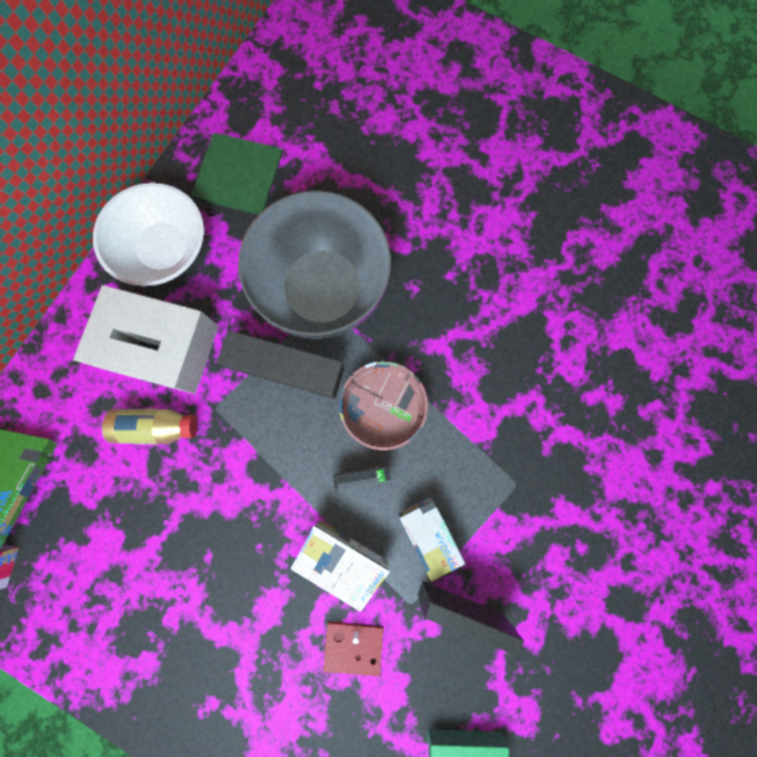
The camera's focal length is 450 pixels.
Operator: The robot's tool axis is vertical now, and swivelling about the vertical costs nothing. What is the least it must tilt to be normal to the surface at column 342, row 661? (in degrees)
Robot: 0
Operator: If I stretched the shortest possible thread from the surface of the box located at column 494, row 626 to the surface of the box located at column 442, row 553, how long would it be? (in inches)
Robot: 0.4
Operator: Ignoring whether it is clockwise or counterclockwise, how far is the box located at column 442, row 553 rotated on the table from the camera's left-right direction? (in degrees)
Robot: 63
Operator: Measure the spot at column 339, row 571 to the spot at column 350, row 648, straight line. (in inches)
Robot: 3.9
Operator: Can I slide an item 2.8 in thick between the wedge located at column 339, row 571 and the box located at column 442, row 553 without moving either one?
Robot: No
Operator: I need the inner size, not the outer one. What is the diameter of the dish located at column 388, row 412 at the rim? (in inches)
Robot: 4.3
